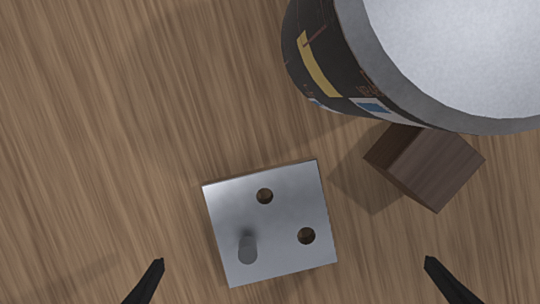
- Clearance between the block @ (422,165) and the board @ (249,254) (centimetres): 2.5 cm
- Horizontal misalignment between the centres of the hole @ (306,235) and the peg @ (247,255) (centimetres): 3.1 cm
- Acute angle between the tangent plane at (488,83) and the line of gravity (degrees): 90 deg
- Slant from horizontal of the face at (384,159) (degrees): 90 deg
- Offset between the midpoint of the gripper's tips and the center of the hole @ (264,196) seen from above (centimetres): 1.9 cm
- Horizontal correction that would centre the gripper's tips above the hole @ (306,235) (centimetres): 1.3 cm
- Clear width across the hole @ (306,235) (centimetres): 1.0 cm
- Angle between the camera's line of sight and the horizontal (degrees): 80 deg
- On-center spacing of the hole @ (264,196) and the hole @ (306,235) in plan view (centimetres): 3.1 cm
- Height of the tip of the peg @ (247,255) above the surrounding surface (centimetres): 1.2 cm
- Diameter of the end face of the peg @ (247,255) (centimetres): 1.0 cm
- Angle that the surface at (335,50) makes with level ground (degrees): 90 deg
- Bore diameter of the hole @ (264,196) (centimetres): 0.9 cm
